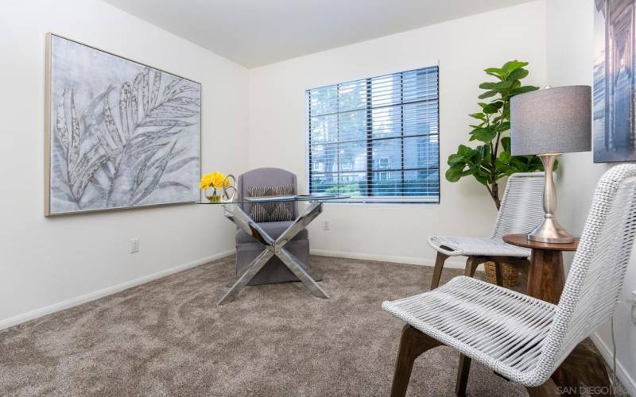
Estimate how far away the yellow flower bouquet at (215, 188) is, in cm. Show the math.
Endpoints: (199, 185), (231, 185)
Actual size ≈ 24.4 cm
Size in the image = 231 − 199 = 32 px
Focal length ≈ 320 px
Depth = focal length × actual size ÷ size in the image = 320 × 24.4 ÷ 32 = 244.0 cm
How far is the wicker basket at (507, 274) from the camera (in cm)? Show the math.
Endpoints: (483, 265), (520, 275)
Actual size ≈ 31.7 cm
Size in the image = √((520 − 483)² + (275 − 265)²) = 38 px
Depth = focal length × actual size ÷ size in the image = 320 × 31.7 ÷ 38 = 266.9 cm
